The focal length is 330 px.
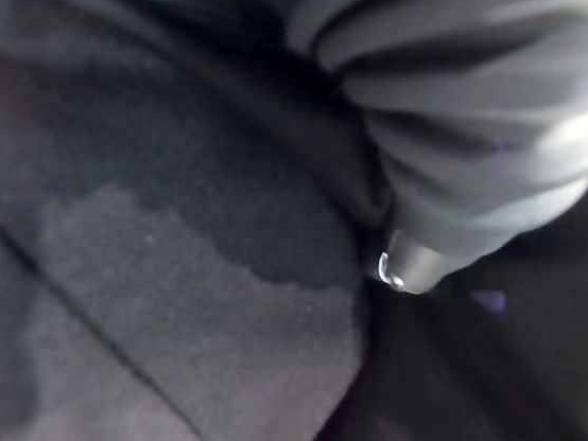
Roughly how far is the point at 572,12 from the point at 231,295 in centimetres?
7.8

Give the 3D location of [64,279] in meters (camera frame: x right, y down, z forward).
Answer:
(-0.051, 0.013, 0.073)

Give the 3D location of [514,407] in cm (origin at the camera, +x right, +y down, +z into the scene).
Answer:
(7.0, 6.0, 10.3)

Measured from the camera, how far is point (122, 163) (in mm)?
82

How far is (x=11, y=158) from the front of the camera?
0.073 meters

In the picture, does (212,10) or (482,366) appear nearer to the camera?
(212,10)

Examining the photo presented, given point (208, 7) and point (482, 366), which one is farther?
point (482, 366)

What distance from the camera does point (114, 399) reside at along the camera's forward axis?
0.247ft

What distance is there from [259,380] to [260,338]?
1.0 centimetres

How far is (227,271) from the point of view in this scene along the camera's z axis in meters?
0.079

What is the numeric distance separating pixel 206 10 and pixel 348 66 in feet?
0.121

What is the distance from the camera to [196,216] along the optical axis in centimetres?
8.1

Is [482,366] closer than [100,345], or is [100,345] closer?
[100,345]

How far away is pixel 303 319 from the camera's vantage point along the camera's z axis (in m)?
0.085

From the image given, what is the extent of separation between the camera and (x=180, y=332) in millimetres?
79

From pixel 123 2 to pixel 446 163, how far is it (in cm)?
8.0

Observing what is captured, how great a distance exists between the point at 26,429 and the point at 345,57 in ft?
0.321

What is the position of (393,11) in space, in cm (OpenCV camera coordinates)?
(1.6, -3.4, 5.6)

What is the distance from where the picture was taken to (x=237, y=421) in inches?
3.12

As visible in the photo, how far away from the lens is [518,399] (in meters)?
0.104

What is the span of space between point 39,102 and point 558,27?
9.9 centimetres
